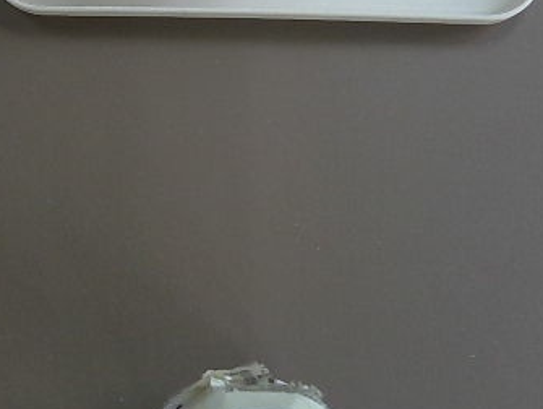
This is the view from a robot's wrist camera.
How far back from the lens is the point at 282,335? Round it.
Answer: 38cm.
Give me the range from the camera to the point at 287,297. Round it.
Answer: 38cm.
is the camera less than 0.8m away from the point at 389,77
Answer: Yes.
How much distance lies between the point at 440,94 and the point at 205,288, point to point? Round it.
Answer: 16cm.
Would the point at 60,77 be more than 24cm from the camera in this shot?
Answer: Yes.
